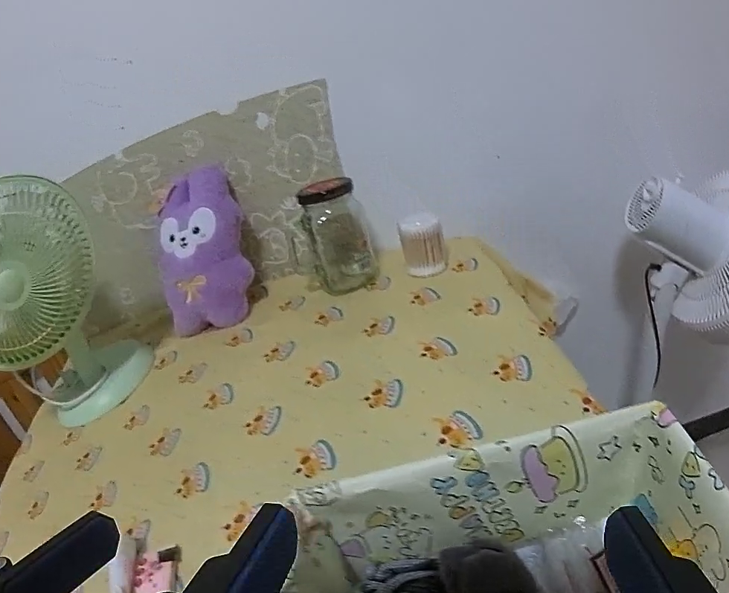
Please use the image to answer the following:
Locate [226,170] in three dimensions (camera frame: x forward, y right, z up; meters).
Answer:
(0.642, -0.206, 0.191)

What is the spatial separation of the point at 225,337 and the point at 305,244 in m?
0.195

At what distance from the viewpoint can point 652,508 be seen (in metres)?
0.184

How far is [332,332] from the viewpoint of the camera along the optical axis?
527mm

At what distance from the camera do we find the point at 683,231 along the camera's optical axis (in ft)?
1.693

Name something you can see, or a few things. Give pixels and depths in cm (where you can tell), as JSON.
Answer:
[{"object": "purple plush rabbit", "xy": [203, 253], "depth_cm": 58.8}, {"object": "green fan", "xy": [17, 275]}, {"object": "bench", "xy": [378, 357], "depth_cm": 45.7}, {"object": "fabric basket", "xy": [639, 454], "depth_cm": 19.7}, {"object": "white fan", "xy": [728, 253], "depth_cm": 50.2}, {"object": "lidded glass jar", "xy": [337, 238]}]

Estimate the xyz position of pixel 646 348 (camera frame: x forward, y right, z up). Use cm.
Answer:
(65.0, 46.1, -7.1)

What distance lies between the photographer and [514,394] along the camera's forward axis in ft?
1.182

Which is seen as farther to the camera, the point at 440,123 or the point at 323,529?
the point at 440,123

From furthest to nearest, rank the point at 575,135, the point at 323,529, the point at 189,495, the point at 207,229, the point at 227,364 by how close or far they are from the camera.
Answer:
1. the point at 575,135
2. the point at 207,229
3. the point at 227,364
4. the point at 189,495
5. the point at 323,529

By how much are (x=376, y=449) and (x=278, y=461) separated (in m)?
0.086

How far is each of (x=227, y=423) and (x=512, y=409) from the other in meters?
0.269

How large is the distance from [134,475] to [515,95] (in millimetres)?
686

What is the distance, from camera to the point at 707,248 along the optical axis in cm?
51.6

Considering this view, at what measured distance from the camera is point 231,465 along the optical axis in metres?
0.371

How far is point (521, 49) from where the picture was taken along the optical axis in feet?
1.911

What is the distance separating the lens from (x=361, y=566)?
217 mm

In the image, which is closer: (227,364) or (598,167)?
(227,364)
